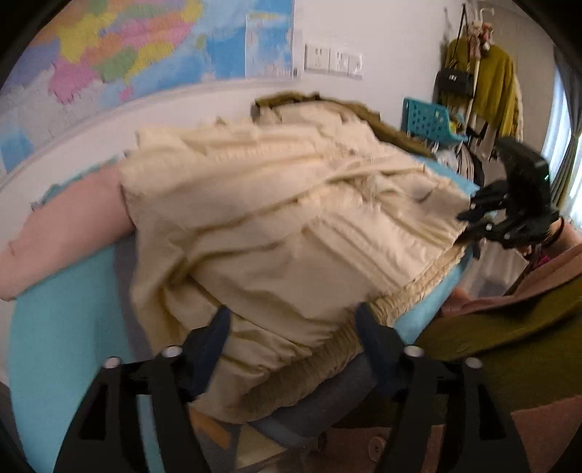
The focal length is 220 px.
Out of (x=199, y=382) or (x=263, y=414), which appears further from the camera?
(x=263, y=414)

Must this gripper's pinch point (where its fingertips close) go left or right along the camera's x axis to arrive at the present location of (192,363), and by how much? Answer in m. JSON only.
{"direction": "left", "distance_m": 0.034}

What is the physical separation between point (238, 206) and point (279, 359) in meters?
0.145

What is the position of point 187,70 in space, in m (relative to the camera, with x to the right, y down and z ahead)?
(-0.225, -0.384, 0.332)

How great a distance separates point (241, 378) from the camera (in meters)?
0.106

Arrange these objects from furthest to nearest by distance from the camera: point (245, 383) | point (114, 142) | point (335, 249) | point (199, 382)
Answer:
point (114, 142), point (335, 249), point (245, 383), point (199, 382)

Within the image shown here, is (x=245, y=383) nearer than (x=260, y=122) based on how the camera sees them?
Yes

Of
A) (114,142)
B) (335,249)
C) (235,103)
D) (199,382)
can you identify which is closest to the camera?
(199,382)

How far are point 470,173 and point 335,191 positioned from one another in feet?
3.709

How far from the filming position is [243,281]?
0.164 meters

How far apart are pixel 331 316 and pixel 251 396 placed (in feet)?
0.242

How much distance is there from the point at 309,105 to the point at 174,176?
0.358m

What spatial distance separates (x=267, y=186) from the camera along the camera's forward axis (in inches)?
9.52

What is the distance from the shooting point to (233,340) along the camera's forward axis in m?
0.128

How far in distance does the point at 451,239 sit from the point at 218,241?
0.242 meters

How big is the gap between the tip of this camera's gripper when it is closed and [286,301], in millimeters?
21

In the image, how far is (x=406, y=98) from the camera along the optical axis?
73.8cm

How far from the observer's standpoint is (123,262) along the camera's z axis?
7.77 inches

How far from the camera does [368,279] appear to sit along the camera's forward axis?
0.174 meters

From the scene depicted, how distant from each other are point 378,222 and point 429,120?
87.4 centimetres

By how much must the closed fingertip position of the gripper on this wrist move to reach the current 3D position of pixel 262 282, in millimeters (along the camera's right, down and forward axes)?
(-21, -10, 33)

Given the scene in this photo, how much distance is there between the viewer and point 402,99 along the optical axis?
73.6 centimetres

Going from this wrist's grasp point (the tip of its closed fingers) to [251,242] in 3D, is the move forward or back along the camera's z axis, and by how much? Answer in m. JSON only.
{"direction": "forward", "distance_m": 0.058}

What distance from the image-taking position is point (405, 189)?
278mm

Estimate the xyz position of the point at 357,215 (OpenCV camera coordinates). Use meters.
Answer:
(0.072, -0.036, 0.239)

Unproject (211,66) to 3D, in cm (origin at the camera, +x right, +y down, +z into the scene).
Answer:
(-17.8, -40.6, 35.6)

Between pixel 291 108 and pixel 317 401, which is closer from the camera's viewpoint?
pixel 317 401
